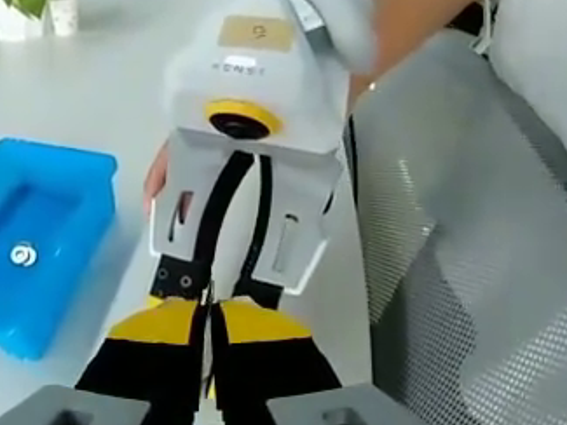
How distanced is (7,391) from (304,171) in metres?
0.22

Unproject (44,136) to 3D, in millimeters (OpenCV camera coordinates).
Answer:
(-266, -77, 344)

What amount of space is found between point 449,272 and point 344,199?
12.8cm

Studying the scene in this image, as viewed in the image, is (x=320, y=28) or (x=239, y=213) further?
(x=239, y=213)

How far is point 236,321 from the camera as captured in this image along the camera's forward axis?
0.10 m

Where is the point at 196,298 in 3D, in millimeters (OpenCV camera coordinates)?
(-40, 42, 170)

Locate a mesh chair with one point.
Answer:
(496, 274)

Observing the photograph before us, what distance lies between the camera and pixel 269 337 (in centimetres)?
9.4

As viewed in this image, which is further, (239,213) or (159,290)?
(239,213)

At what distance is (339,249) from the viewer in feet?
1.00

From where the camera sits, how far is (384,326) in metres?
0.27

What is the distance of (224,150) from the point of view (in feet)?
0.57

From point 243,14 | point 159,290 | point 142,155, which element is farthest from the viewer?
point 142,155

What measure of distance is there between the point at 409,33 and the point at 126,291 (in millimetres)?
269

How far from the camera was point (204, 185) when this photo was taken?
0.17 m

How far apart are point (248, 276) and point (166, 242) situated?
43 mm

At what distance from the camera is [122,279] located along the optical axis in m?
0.25

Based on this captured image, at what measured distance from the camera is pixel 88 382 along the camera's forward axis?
0.207ft
